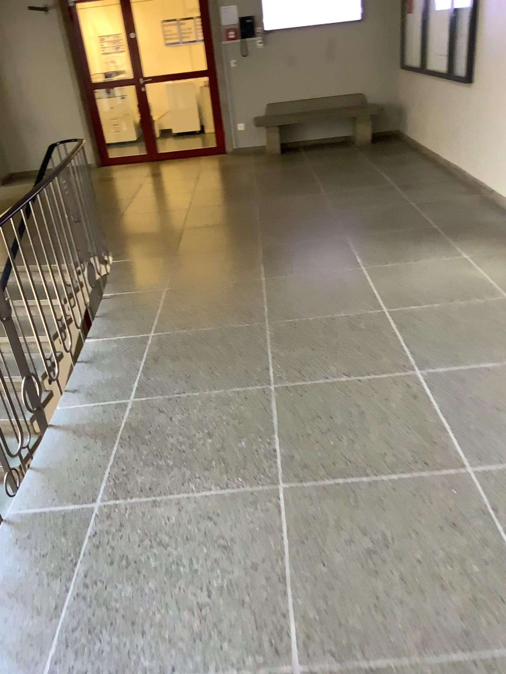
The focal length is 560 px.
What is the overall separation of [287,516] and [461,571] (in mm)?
571

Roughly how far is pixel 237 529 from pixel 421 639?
0.67 meters

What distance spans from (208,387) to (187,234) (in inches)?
96.0

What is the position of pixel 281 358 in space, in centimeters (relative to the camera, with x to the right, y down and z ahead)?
(16, 15, 289)

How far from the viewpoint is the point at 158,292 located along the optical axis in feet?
12.6

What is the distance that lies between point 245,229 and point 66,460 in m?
2.98

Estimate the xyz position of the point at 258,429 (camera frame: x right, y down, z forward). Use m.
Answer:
(0.03, 0.43, 2.39)

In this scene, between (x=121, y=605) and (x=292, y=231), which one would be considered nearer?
(x=121, y=605)

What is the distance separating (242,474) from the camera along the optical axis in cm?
215

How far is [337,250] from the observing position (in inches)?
164

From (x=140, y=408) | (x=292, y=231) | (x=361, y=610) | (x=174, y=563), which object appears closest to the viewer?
(x=361, y=610)

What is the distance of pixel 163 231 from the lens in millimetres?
4992

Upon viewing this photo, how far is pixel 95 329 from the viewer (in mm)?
3406

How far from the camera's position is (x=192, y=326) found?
332 centimetres

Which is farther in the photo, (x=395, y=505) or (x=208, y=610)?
(x=395, y=505)

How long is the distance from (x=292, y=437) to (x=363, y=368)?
601 mm

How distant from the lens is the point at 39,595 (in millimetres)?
1753

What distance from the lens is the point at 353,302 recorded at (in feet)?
11.0

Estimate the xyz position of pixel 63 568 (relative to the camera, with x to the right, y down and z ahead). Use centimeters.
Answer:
(-62, 78, 183)

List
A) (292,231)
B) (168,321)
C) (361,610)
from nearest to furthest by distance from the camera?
(361,610)
(168,321)
(292,231)

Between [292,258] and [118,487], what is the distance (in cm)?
241

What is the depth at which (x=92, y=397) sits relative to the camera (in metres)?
2.75

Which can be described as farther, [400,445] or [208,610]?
[400,445]
